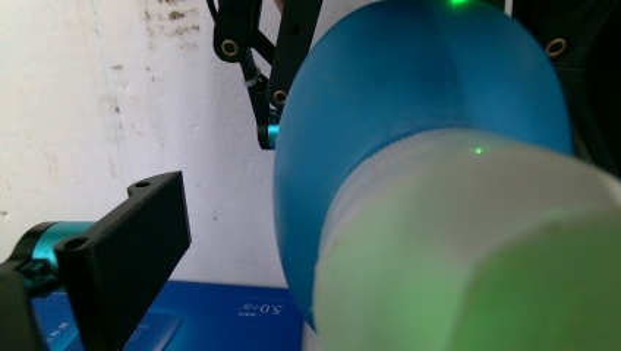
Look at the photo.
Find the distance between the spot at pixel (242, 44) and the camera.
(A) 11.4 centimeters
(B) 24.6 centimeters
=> A
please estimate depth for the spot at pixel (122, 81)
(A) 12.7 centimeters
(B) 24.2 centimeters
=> B
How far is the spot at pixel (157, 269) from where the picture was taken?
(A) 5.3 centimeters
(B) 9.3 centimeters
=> B
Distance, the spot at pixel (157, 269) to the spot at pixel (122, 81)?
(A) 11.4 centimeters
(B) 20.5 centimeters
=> B
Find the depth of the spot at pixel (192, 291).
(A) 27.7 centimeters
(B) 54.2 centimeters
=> A
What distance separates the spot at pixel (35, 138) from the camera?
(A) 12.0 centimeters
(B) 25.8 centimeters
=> B
